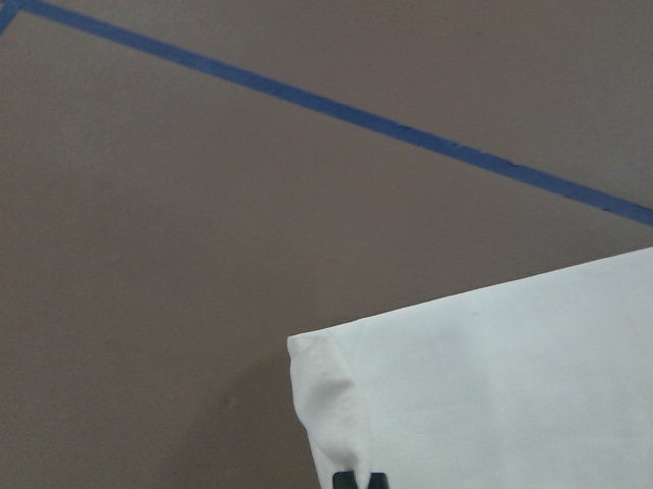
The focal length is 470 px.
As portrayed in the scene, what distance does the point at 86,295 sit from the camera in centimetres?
21.9

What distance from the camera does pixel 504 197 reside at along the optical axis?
0.244 m

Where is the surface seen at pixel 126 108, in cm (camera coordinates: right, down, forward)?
(-10.5, -7.3, 24.8)

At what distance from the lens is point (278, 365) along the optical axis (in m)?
0.213

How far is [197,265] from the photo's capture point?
8.87 inches

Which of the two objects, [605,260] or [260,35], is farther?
[260,35]

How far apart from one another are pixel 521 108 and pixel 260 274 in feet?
0.551

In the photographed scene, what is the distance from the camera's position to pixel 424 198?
0.241 meters

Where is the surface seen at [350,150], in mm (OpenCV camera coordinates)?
(12, -51, 247)

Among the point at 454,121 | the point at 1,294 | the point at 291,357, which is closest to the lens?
the point at 291,357

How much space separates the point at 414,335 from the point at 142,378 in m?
0.124

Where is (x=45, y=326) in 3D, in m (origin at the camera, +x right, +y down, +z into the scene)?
(-0.127, 0.036, 0.214)

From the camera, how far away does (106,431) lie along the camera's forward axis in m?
0.202

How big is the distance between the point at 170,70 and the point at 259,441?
195 millimetres

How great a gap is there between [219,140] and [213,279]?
0.074m

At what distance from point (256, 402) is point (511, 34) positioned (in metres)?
0.245

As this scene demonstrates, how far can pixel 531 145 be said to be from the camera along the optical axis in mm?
253

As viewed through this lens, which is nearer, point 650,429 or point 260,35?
point 650,429

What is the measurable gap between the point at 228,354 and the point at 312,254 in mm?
61

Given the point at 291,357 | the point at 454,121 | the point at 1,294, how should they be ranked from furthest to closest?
the point at 454,121
the point at 1,294
the point at 291,357

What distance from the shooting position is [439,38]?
271 mm

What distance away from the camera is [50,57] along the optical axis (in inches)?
10.06

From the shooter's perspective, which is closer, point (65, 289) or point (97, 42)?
point (65, 289)
